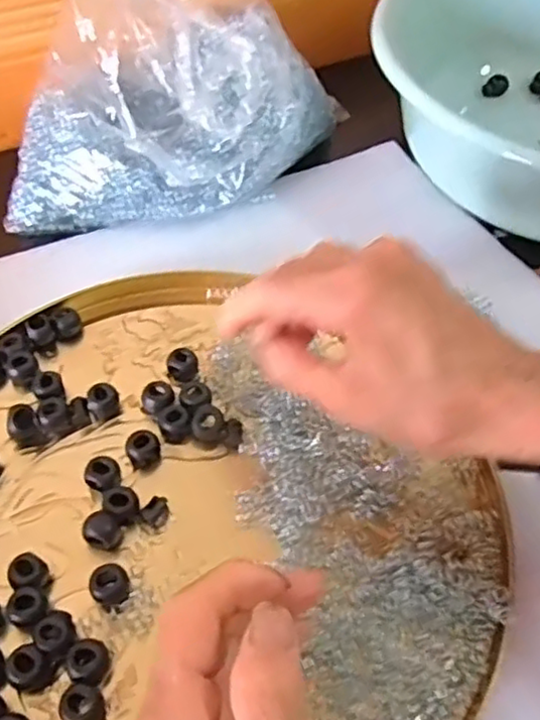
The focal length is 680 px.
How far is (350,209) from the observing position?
477 mm

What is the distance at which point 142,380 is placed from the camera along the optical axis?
0.376m

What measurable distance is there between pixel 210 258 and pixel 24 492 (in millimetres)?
213

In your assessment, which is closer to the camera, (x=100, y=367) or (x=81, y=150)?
(x=100, y=367)

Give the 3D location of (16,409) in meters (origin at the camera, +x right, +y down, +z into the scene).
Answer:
(-0.131, 0.026, 0.344)

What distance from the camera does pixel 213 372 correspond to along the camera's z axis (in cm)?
37.8

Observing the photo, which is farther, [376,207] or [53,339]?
[376,207]

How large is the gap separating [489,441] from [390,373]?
4.3cm

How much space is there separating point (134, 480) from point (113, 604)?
0.214 ft

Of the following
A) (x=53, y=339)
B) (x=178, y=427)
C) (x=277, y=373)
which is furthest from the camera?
(x=53, y=339)

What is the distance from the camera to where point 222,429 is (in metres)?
0.354

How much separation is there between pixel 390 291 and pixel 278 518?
5.05 inches

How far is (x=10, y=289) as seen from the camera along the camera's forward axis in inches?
16.63

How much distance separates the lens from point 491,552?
324 mm

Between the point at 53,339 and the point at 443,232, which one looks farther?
the point at 443,232

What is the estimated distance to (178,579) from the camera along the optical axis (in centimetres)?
31.2

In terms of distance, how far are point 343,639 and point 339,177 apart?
0.314 meters

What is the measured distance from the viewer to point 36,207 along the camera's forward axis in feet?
1.435

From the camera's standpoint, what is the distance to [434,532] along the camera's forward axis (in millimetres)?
328

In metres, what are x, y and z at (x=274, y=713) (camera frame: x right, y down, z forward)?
(0.001, 0.104, 0.202)

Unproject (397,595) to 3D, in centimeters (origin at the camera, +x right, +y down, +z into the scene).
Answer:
(5.6, 10.3, 30.2)

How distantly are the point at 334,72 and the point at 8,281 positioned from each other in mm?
342

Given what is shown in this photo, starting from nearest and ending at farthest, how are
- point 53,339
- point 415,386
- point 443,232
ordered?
point 415,386
point 53,339
point 443,232
